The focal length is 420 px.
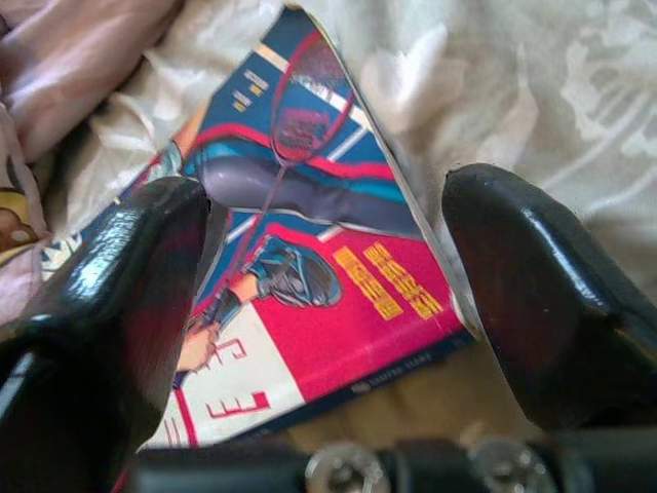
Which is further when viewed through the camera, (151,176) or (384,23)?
(151,176)

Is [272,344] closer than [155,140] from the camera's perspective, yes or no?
Yes

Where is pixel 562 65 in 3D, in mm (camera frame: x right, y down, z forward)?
(71, -53, 120)

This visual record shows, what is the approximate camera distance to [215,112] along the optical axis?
0.628 feet

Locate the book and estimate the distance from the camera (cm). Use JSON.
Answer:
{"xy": [339, 277], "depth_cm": 12.2}

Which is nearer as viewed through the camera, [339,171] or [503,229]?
[503,229]

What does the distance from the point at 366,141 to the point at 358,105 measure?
0.66 inches

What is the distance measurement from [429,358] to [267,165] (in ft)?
0.307

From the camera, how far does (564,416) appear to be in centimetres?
6.4

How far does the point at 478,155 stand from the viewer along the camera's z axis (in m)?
0.122

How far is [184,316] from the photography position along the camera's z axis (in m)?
0.082

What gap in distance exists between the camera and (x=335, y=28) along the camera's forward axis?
178mm

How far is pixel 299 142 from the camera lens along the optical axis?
5.97 inches

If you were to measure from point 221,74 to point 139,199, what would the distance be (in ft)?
0.599

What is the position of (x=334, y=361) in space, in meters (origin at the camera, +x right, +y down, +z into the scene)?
(0.003, 0.032, 0.112)

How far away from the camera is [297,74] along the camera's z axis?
0.164 metres

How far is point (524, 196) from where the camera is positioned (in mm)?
71
